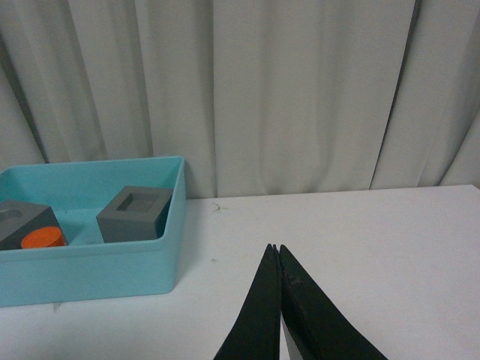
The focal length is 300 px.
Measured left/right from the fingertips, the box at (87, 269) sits 7.8 in left.
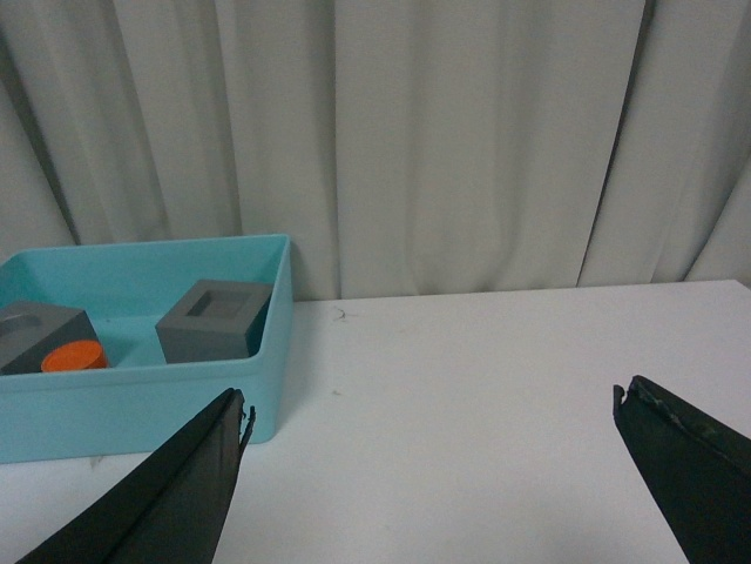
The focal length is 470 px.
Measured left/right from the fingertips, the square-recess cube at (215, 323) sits 6.3 in left.
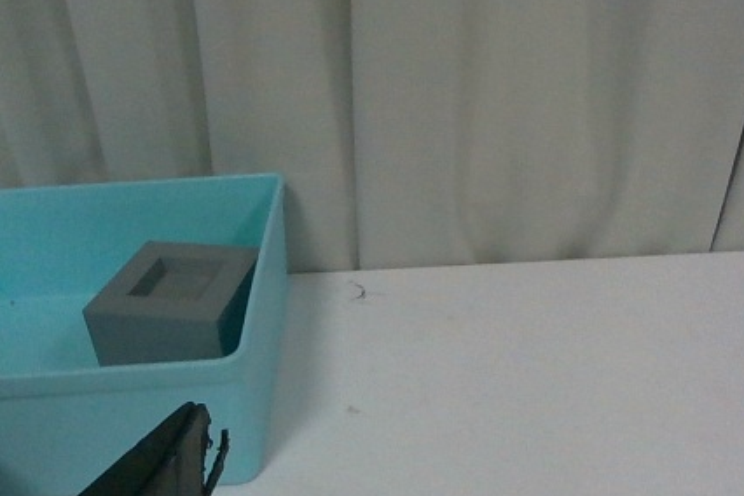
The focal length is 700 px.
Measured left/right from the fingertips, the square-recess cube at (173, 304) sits 6.1 in left.
